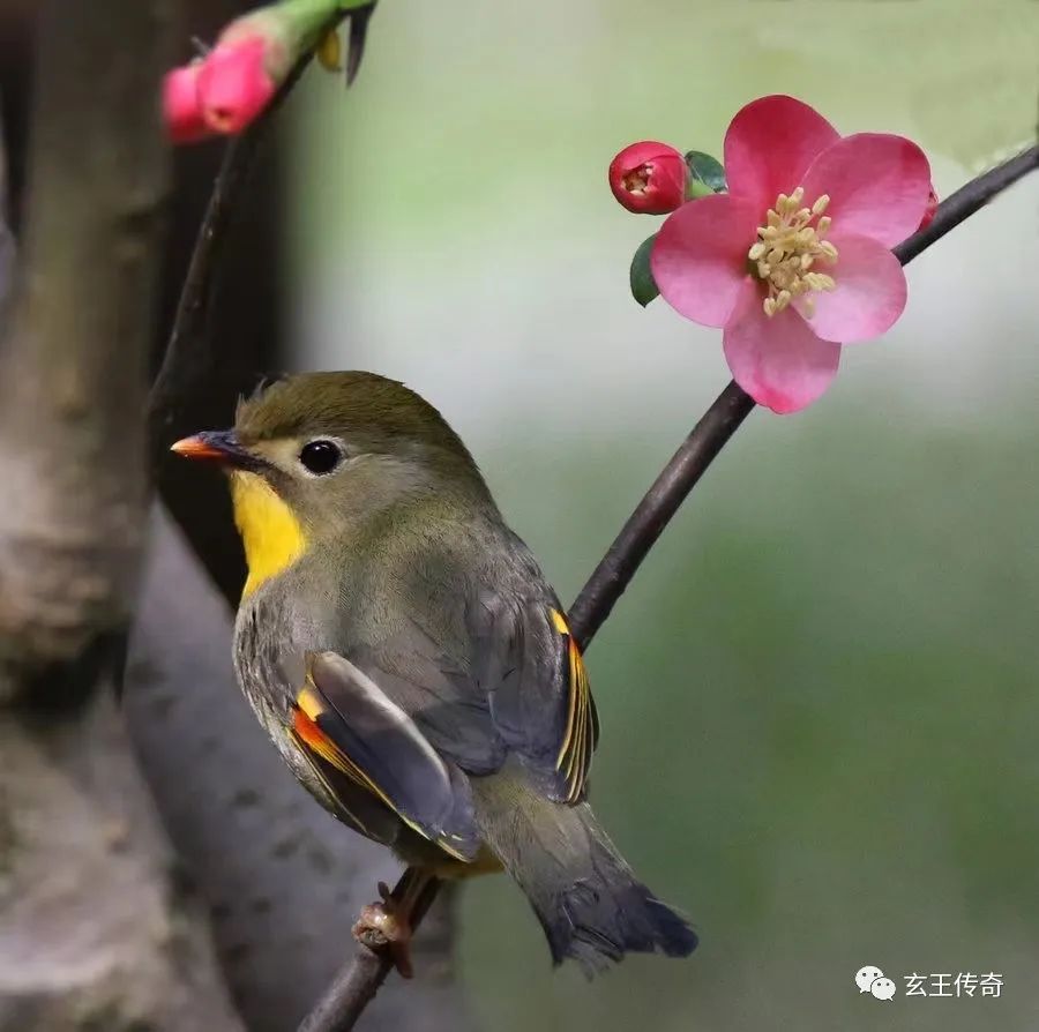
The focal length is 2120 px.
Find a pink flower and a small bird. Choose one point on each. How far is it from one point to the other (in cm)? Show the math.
Pink flower: at (795, 246), depth ≈ 34.6 cm
Small bird: at (418, 658), depth ≈ 34.9 cm
Gap across the image ≈ 9.1 cm
Depth gap = 34.9 − 34.6 = 0.3 cm
Straight-line distance = √(gap across the image² + depth gap²) = √(9.1² + 0.3²) = 9.1 cm
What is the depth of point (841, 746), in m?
0.43
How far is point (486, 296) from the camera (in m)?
0.43
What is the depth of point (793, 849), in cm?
43.0
